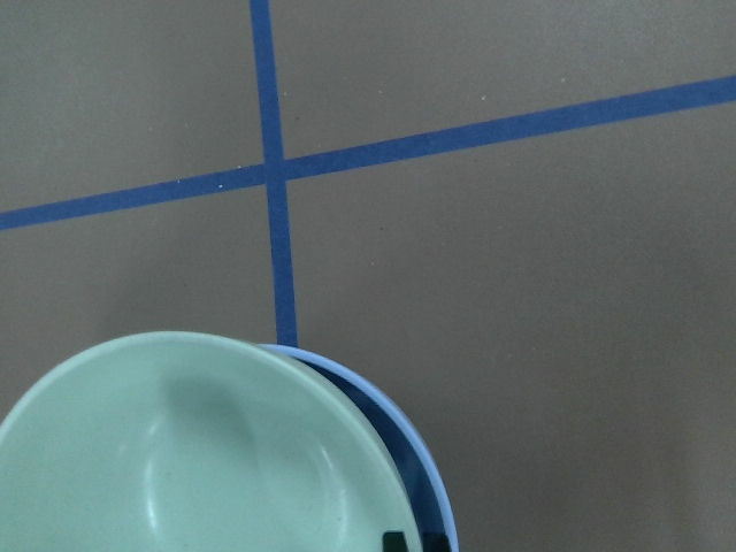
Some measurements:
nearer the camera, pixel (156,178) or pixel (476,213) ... pixel (476,213)
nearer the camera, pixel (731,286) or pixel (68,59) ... pixel (731,286)
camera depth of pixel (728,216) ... 20.2 centimeters
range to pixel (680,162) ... 20.8 centimeters
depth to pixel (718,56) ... 20.7 centimeters
